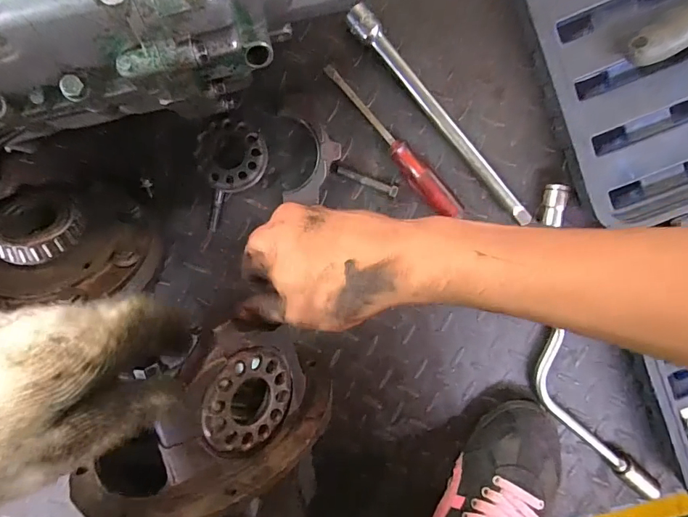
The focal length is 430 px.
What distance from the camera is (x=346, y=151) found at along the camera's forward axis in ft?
1.35

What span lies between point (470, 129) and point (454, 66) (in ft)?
0.20

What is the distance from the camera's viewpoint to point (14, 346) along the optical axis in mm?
193

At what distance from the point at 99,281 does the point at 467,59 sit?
368 millimetres

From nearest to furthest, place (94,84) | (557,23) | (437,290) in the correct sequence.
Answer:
(437,290) → (94,84) → (557,23)

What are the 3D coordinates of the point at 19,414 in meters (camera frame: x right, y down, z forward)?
(-0.135, 0.065, 0.178)

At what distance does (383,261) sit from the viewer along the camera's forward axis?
0.673 ft

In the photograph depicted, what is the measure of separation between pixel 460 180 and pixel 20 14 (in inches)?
13.63

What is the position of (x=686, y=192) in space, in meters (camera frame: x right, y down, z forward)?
(0.307, -0.060, 0.384)

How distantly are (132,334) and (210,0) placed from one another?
19.0cm

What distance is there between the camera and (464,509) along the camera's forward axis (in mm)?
400

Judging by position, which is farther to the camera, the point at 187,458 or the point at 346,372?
the point at 346,372

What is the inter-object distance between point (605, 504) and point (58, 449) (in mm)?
517

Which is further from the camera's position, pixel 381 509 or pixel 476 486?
pixel 381 509

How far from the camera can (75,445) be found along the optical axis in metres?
0.19

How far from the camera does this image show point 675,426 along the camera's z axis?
39.8cm

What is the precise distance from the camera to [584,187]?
0.38 meters

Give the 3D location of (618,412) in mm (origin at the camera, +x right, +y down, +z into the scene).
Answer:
(286, 161, 446)

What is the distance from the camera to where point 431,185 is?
39.5cm

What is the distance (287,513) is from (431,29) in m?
0.46

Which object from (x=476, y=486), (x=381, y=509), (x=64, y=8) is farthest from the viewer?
(x=381, y=509)

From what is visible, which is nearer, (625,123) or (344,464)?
(625,123)

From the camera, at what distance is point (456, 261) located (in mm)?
189
